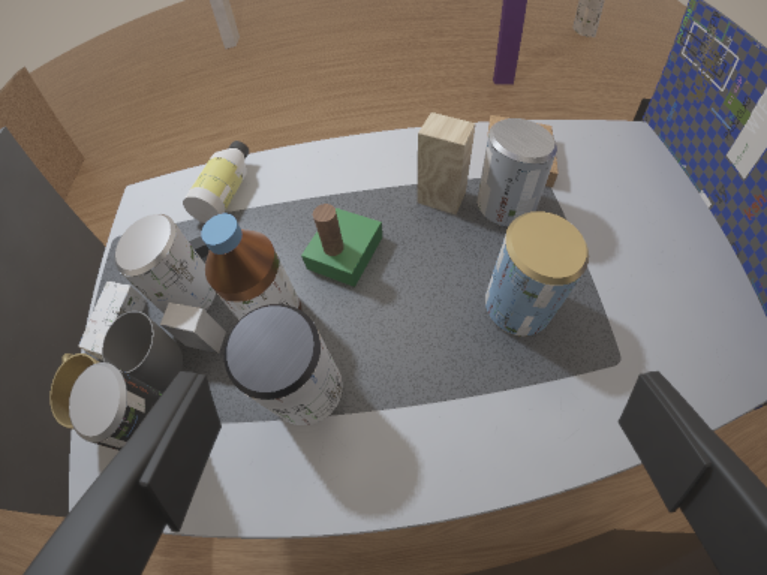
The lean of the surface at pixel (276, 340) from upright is 90°.
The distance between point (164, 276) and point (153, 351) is 7.2 cm.
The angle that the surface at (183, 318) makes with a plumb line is 90°.
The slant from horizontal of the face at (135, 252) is 0°.
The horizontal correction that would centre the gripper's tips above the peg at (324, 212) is 23.5 cm.
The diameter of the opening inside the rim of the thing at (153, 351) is 6.5 cm.
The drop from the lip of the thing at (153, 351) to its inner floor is 5.7 cm.
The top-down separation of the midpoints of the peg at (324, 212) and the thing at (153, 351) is 23.2 cm.
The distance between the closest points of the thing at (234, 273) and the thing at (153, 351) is 7.8 cm.
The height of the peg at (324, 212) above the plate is 5.6 cm.
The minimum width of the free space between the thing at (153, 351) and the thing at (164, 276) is 1.8 cm.
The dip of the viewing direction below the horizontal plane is 60°.
